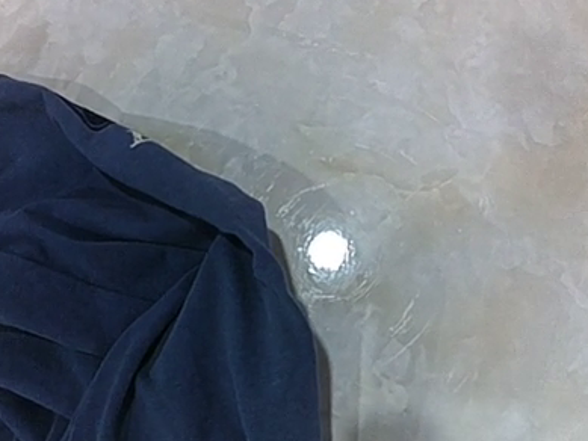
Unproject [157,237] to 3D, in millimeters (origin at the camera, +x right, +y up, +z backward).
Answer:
(-56, -7, -207)

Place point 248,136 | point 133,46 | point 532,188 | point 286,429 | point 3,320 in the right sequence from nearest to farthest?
point 286,429 < point 3,320 < point 532,188 < point 248,136 < point 133,46

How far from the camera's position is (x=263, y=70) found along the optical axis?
0.826ft

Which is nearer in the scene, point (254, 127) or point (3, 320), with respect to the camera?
point (3, 320)

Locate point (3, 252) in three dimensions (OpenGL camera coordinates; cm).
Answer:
(-12.7, -1.3, -20.1)

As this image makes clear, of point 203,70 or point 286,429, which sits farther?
point 203,70

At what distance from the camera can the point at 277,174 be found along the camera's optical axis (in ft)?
0.779

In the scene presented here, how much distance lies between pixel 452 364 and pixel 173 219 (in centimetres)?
13.3

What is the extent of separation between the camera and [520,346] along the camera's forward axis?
20.6cm

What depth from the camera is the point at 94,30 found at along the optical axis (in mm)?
273

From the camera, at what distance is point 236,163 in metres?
0.241

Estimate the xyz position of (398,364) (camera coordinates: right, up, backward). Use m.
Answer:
(0.045, -0.061, -0.211)

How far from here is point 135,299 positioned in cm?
20.3

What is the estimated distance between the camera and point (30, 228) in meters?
0.202

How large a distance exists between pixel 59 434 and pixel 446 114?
227 millimetres

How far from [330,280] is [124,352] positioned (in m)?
0.093

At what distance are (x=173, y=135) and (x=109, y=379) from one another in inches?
4.99

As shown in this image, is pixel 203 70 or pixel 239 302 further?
pixel 203 70

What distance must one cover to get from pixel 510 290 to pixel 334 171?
95 mm

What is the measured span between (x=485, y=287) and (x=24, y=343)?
0.666 ft

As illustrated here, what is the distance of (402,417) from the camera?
8.07 inches

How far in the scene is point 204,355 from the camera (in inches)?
6.74

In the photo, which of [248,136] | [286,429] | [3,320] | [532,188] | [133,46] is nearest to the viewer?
[286,429]
